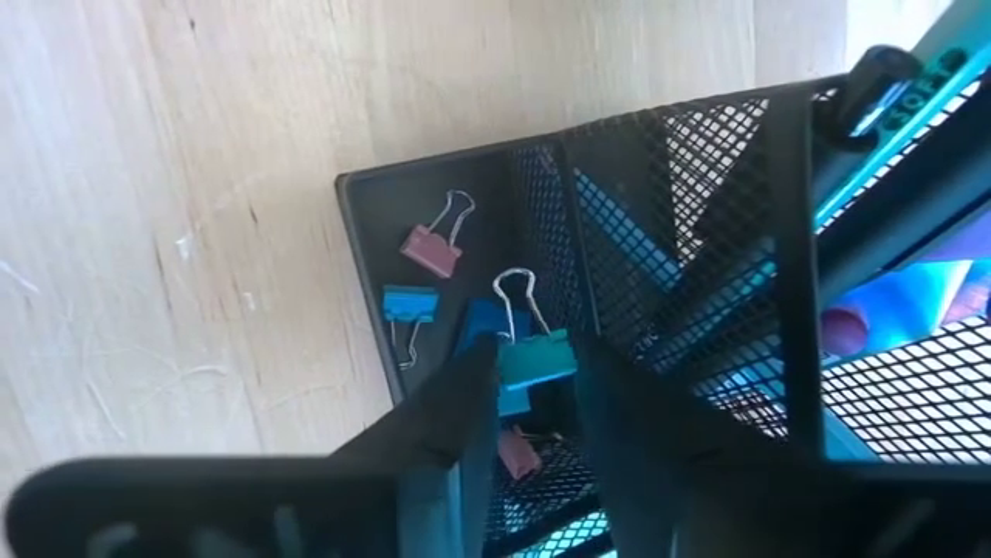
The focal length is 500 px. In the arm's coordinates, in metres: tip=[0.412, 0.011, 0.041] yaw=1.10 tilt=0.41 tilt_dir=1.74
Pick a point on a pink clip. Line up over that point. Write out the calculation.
Pink clip: pixel (434, 245)
Going straight down, the gripper lands at: (482, 323)
Error right in the image ~ -0.015 m
Error up in the image ~ 0.024 m
Image right, in the arm's axes = (cos(yaw), sin(yaw)) = (cos(1.10), sin(1.10)) = (0.454, 0.891)
Image up, in the arm's axes = (-sin(yaw), cos(yaw)) = (-0.891, 0.454)
Move = error right * image right + error up * image up = -0.015 * (0.454, 0.891) + 0.024 * (-0.891, 0.454) = (-0.028, -0.002) m
New position = tip + move = (0.412, 0.011) + (-0.028, -0.002) = (0.384, 0.009) m
Distance to move = sqrt((-0.028)**2 + (-0.002)**2) = 0.028 m
Already lined up (within 0.02 m)? 0.028 >= 0.02, so no
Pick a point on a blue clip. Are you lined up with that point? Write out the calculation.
Blue clip: pixel (406, 304)
Going straight down, the gripper lands at: (482, 323)
Error right in the image ~ -0.024 m
Error up in the image ~ 0.007 m
Image right, in the arm's axes = (cos(yaw), sin(yaw)) = (cos(1.10), sin(1.10)) = (0.454, 0.891)
Image up, in the arm's axes = (-sin(yaw), cos(yaw)) = (-0.891, 0.454)
Move = error right * image right + error up * image up = -0.024 * (0.454, 0.891) + 0.007 * (-0.891, 0.454) = (-0.017, -0.018) m
New position = tip + move = (0.412, 0.011) + (-0.017, -0.018) = (0.395, -0.007) m
Distance to move = sqrt((-0.017)**2 + (-0.018)**2) = 0.025 m
Lined up (within 0.02 m)? 0.025 >= 0.02, so no
